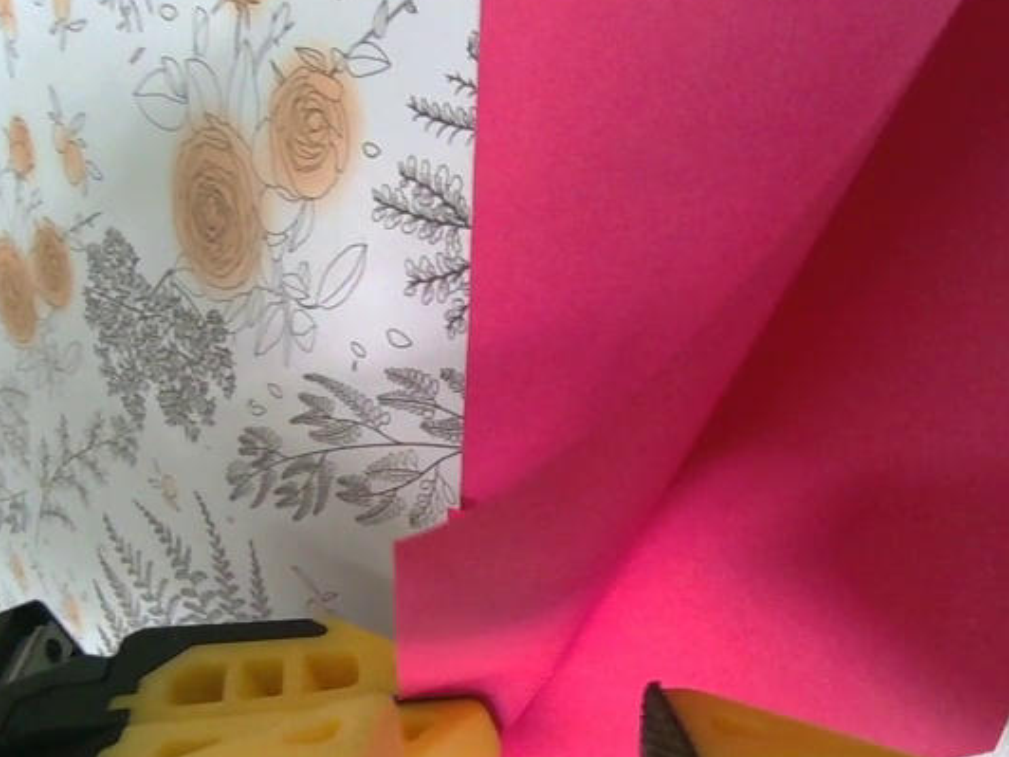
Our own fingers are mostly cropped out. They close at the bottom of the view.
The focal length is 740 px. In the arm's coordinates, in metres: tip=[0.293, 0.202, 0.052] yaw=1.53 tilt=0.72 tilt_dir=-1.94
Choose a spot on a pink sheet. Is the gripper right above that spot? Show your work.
Pink sheet: at (824, 528)
Going straight down, the gripper lands at: (672, 614)
Error right in the image ~ 0.022 m
Error up in the image ~ 0.019 m
Image right, in the arm's axes = (cos(yaw), sin(yaw)) = (cos(1.53), sin(1.53)) = (0.041, 0.999)
Image up, in the arm's axes = (-sin(yaw), cos(yaw)) = (-0.999, 0.041)
Move = error right * image right + error up * image up = 0.022 * (0.041, 0.999) + 0.019 * (-0.999, 0.041) = (-0.018, 0.023) m
New position = tip + move = (0.293, 0.202) + (-0.018, 0.023) = (0.275, 0.225) m
Distance to move = sqrt((-0.018)**2 + 0.023**2) = 0.029 m
Lined up (within 0.02 m)? 0.029 >= 0.02, so no
